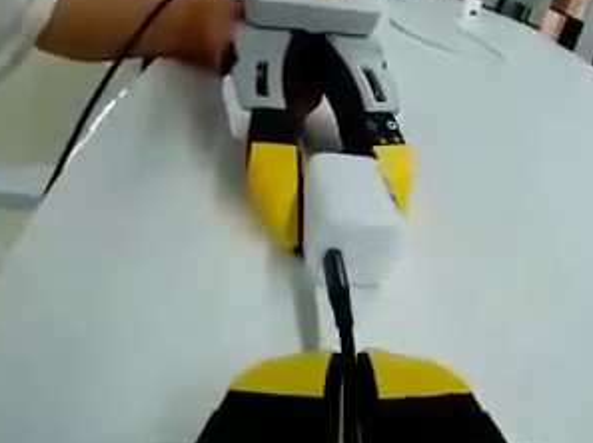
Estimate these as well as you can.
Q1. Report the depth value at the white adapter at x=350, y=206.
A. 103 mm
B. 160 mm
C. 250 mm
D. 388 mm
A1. B

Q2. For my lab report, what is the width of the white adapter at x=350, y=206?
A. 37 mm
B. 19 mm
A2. A

